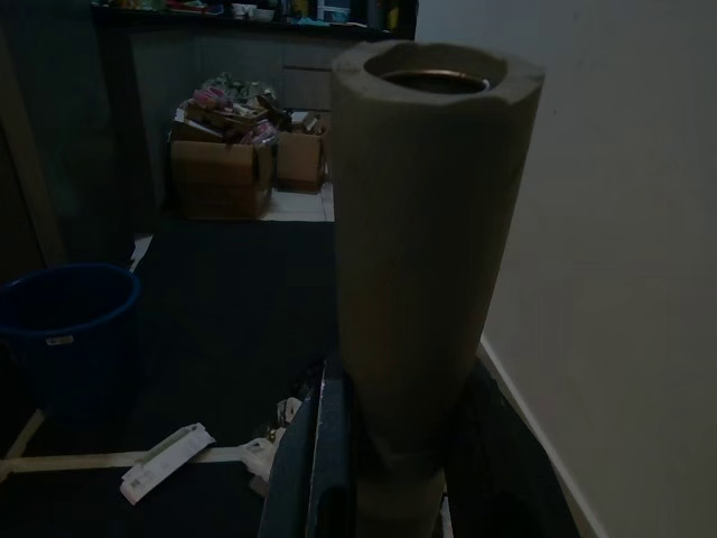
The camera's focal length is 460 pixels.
For point column 33, row 200 and point column 393, row 433, whose distance to the camera is larger?
1. point column 33, row 200 2. point column 393, row 433
=> 1.
